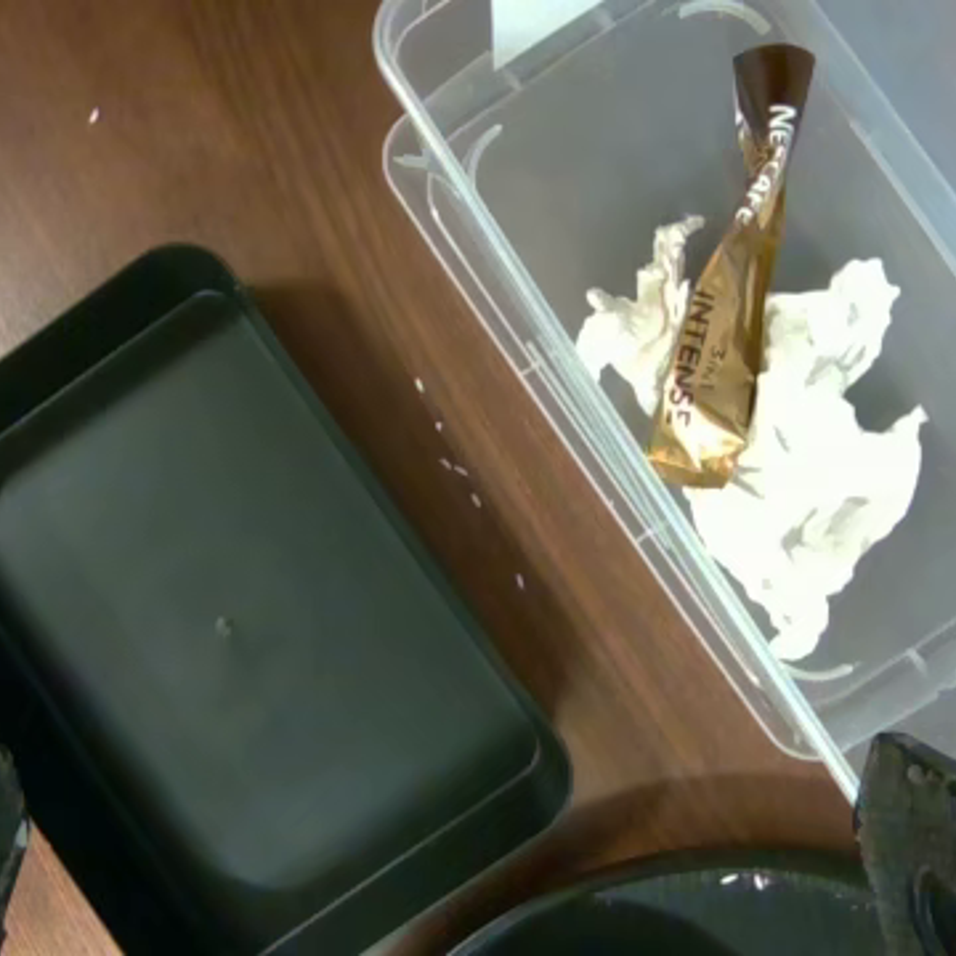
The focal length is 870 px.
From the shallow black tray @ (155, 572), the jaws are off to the right as seen in the photo.
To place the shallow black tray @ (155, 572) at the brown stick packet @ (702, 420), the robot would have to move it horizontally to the right in the image.
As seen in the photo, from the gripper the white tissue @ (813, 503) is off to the right.
